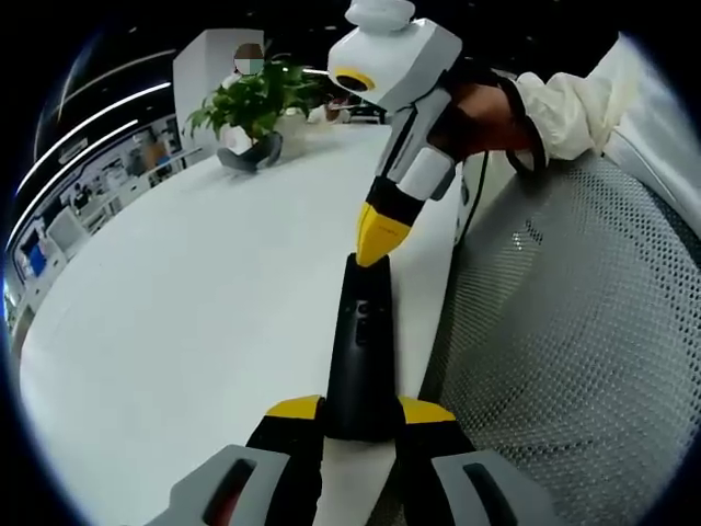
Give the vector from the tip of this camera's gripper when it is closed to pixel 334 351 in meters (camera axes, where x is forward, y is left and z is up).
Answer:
(0.010, 0.014, 0.009)

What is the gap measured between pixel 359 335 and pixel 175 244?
31.5cm

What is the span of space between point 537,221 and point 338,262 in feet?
0.604

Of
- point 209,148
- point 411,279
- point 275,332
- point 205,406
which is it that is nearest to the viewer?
point 205,406

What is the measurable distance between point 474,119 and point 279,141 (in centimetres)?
51.8

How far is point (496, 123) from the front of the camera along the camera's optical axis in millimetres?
109

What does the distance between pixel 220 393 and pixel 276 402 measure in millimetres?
43

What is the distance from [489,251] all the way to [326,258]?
0.508 ft

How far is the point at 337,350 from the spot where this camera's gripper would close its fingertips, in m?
0.017

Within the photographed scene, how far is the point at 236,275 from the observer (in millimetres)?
207

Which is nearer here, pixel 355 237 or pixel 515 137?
pixel 515 137

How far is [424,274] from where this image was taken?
0.205 meters

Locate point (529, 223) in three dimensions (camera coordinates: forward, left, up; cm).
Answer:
(15.5, -14.3, 5.0)

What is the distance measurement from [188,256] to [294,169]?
1.047 feet

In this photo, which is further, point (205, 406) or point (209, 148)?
point (209, 148)

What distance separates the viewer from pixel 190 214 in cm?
33.2

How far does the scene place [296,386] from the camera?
0.132m

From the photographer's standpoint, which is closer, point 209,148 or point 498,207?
point 498,207

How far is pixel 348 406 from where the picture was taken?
4.01 inches

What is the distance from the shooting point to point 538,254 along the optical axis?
136mm

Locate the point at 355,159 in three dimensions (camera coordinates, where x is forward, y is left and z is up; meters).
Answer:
(0.497, 0.017, 0.291)

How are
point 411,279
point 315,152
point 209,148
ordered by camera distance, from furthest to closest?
point 209,148 → point 315,152 → point 411,279

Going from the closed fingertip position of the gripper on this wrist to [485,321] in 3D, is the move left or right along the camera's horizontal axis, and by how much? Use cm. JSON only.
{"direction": "right", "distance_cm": 9.4}

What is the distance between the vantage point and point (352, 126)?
3.560 feet

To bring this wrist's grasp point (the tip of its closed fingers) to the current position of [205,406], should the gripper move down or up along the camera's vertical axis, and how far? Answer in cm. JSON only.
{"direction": "down", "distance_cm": 3.4}

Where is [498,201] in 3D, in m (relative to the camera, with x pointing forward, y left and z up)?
(0.206, -0.146, 0.086)

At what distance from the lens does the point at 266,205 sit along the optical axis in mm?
320
